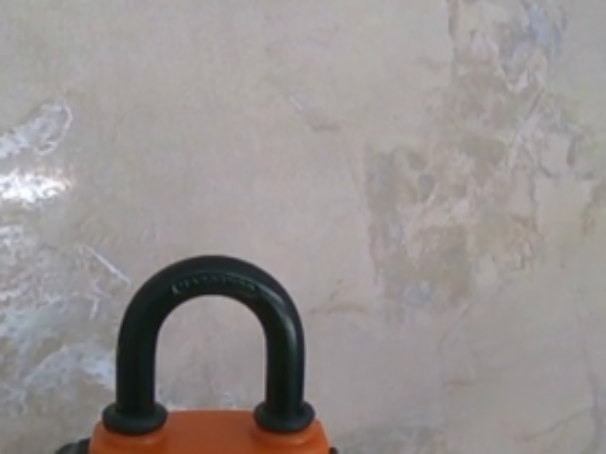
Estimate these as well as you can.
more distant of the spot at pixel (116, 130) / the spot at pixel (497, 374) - The spot at pixel (497, 374).
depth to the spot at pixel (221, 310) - 306mm.
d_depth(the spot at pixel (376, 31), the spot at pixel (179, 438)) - 254mm.
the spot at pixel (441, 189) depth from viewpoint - 405mm.
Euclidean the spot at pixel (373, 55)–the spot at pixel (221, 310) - 148mm.
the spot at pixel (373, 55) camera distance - 381mm.
